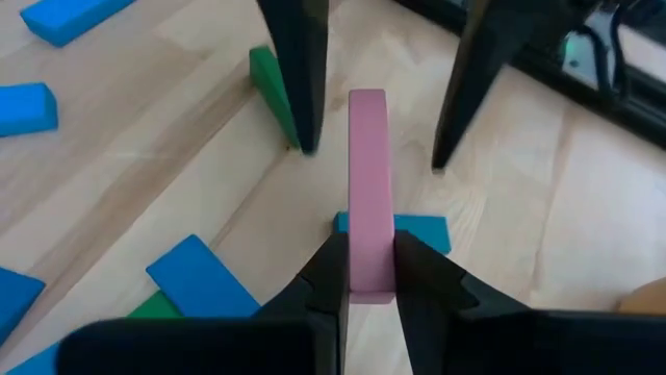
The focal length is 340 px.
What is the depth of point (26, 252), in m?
0.169
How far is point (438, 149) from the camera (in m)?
0.123
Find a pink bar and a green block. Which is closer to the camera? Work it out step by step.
Pink bar: pixel (370, 201), depth ≈ 10.5 cm
Green block: pixel (264, 67), depth ≈ 22.6 cm
Comparison: 10.5 < 22.6
Closer: pink bar
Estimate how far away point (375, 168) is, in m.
0.111
